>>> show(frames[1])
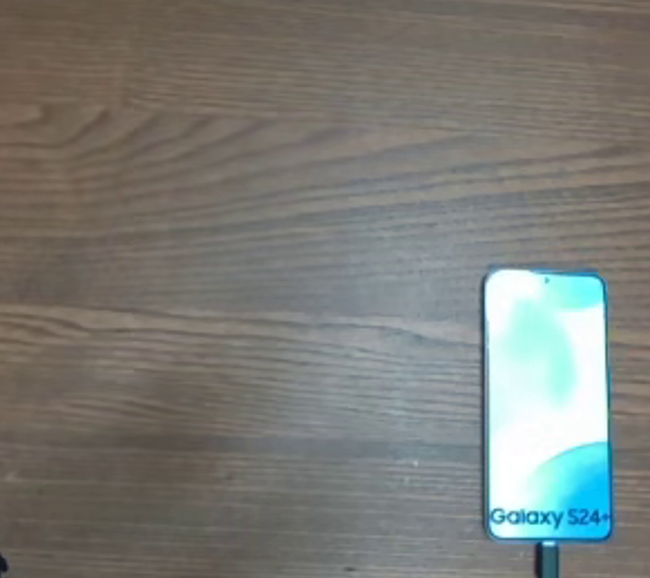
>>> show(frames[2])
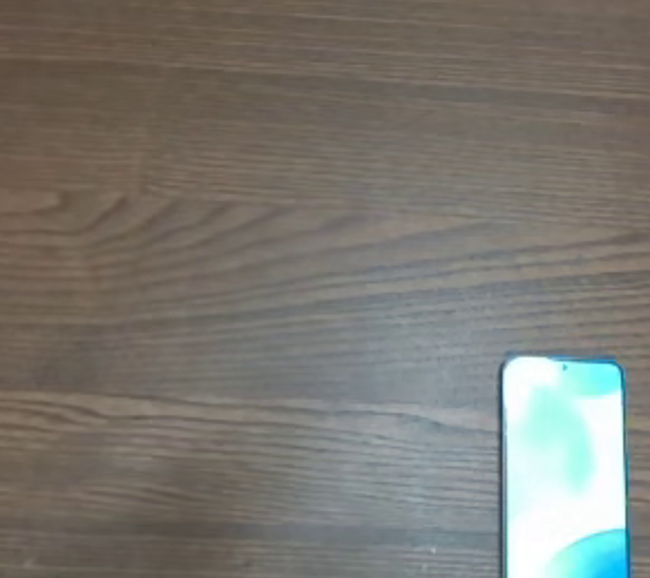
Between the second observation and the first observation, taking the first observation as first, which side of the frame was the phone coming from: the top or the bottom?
the top
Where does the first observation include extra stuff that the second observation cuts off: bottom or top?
bottom
